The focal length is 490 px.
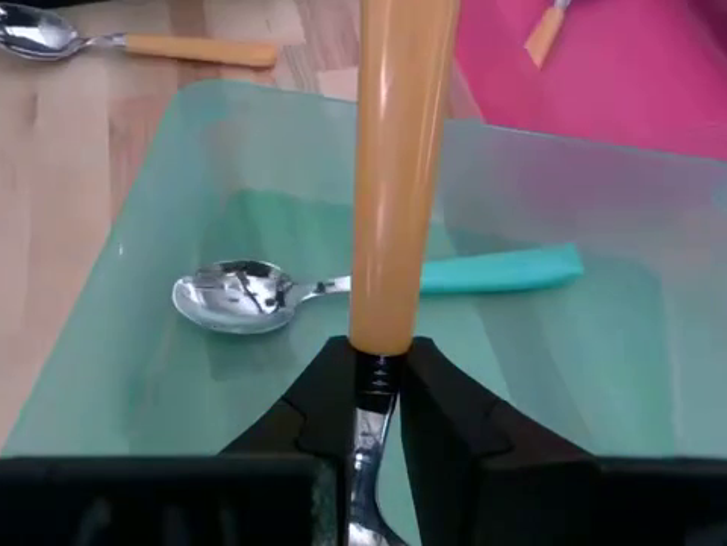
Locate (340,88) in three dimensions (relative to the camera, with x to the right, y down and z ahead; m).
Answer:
(-0.015, -0.116, 0.309)

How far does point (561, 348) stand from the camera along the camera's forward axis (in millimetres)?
238

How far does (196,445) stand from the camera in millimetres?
209

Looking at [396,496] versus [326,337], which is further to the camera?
[326,337]

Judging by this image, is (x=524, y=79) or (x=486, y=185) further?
(x=524, y=79)

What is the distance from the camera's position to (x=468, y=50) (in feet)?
1.067

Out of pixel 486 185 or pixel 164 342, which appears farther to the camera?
pixel 486 185

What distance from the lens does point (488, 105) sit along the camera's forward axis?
0.307 meters

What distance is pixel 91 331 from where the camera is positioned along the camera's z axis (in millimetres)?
229

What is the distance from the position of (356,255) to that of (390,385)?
0.030 m

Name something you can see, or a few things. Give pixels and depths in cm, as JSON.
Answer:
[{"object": "orange-handled spoon", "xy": [391, 167], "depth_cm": 8.6}, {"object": "teal-handled spoon", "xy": [247, 293], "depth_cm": 22.0}]

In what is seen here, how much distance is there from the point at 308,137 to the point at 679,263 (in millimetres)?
210

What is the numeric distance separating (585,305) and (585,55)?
0.591 ft

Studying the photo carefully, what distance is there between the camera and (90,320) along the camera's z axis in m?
0.231

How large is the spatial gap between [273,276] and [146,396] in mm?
80

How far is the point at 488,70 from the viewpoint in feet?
1.048

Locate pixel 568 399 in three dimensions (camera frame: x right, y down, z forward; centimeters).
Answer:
(9.2, 5.7, 22.8)

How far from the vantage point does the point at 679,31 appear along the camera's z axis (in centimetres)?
34.4
